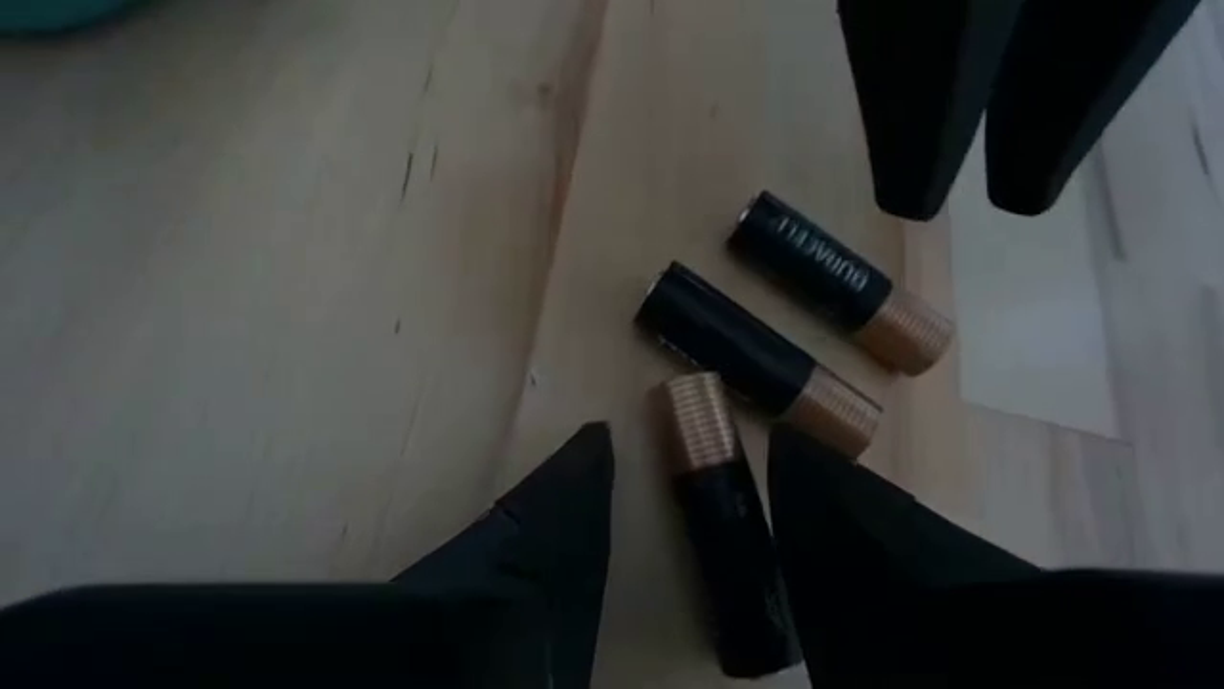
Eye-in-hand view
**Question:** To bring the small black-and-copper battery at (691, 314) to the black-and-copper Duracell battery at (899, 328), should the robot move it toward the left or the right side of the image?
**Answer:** Right

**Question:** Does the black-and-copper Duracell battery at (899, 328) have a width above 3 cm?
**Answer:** Nope

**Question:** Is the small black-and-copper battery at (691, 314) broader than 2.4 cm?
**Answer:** Nope

